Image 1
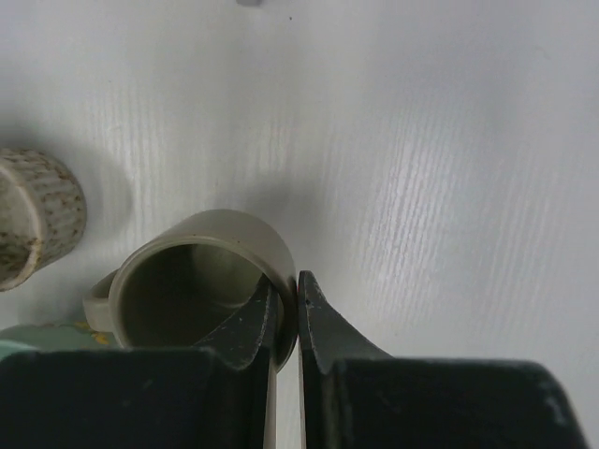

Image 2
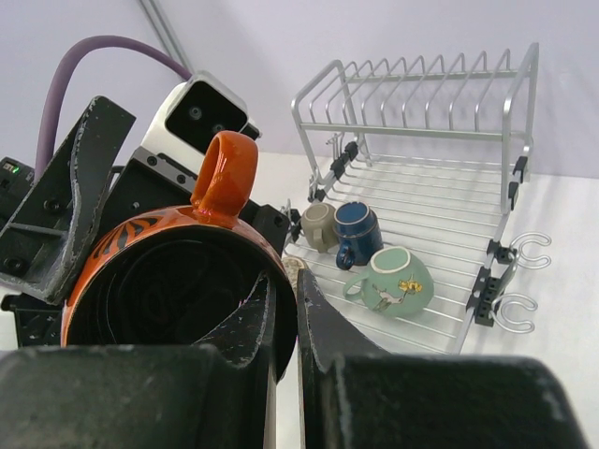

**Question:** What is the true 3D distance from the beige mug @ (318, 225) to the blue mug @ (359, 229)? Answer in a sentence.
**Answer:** The real-world distance between the beige mug @ (318, 225) and the blue mug @ (359, 229) is approximately 80 millimeters.

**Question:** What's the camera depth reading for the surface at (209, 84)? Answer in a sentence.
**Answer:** Measured from the camera, the surface at (209, 84) is 226 millimeters away.

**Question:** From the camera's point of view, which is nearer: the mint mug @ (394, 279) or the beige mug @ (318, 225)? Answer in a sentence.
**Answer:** Measured from the camera, the closer of the mint mug @ (394, 279) and the beige mug @ (318, 225) is the mint mug.

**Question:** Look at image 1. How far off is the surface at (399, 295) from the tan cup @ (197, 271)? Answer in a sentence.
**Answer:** The straight-line distance between the tan cup @ (197, 271) and the surface at (399, 295) is 108 millimeters.

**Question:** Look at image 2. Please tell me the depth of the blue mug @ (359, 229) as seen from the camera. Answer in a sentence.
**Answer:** The camera is separated from the blue mug @ (359, 229) by 502 millimeters.

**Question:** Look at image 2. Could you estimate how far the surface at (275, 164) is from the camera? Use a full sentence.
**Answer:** The distance from the camera to the surface at (275, 164) comes out to 916 millimeters.

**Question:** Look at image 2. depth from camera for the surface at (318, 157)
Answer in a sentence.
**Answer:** From where the picture was taken, the surface at (318, 157) is about 878 millimeters away.

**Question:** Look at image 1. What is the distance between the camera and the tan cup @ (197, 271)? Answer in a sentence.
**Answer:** The range from the camera to the tan cup @ (197, 271) is 174 millimeters.

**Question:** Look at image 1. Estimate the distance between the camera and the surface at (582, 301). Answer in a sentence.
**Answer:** As far as I can tell, the surface at (582, 301) is 193 millimeters from the camera.

